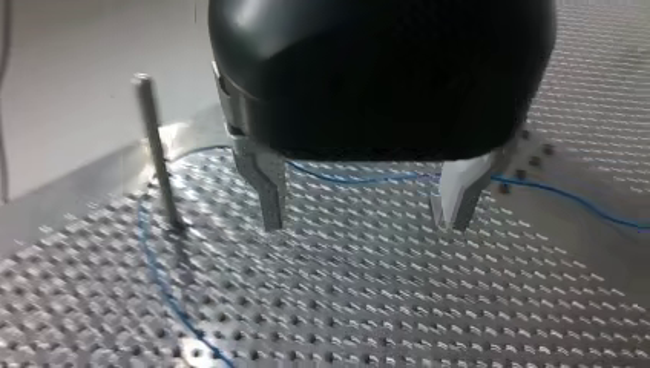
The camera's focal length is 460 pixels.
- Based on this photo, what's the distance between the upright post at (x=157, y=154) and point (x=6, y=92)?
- 11.1 in
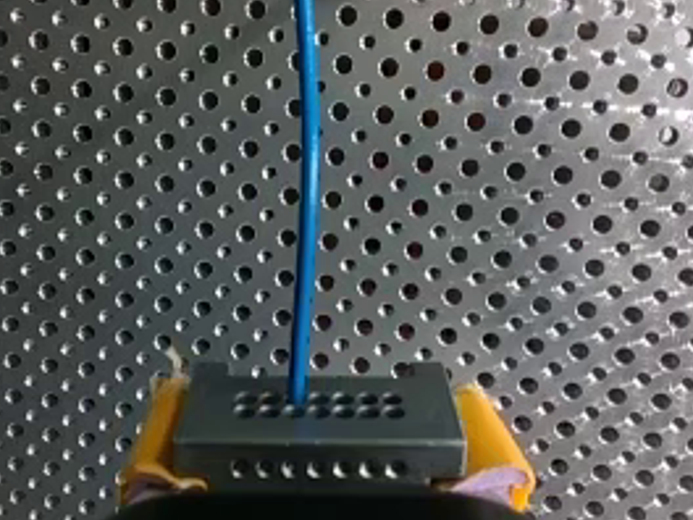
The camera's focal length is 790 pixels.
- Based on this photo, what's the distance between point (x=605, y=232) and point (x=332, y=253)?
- 4.8 in
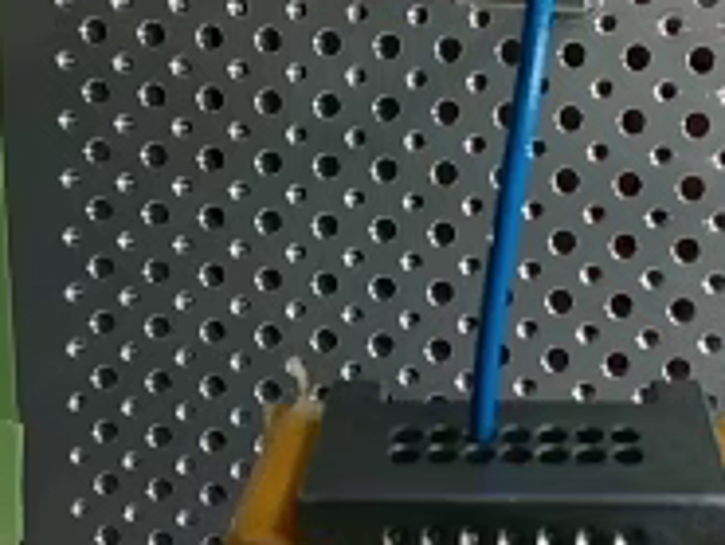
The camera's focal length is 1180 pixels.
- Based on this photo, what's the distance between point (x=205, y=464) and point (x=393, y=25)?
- 6.6 in
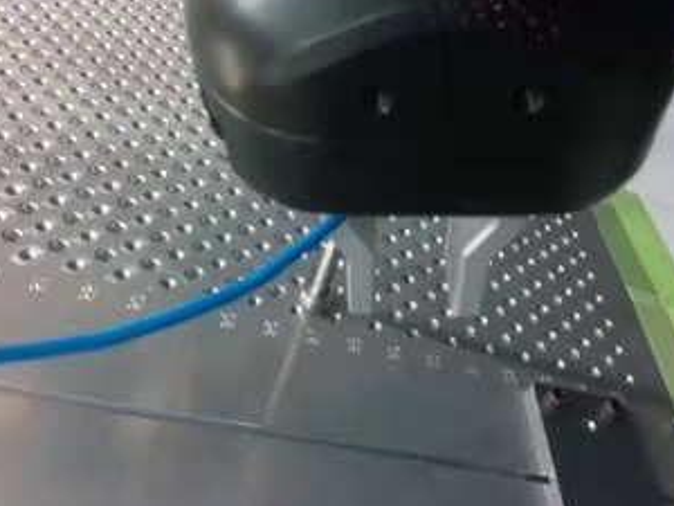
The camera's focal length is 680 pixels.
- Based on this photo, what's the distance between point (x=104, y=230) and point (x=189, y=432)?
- 4.6 in
